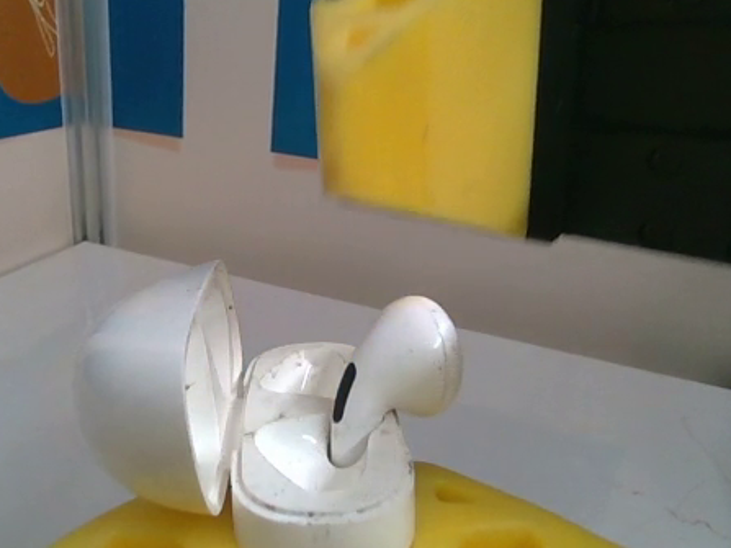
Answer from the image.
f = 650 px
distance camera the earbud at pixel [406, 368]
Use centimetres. 7.9
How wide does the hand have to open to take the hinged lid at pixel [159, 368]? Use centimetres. 2.0
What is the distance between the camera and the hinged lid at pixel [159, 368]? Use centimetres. 7.4
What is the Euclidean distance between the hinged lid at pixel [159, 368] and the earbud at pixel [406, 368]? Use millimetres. 30
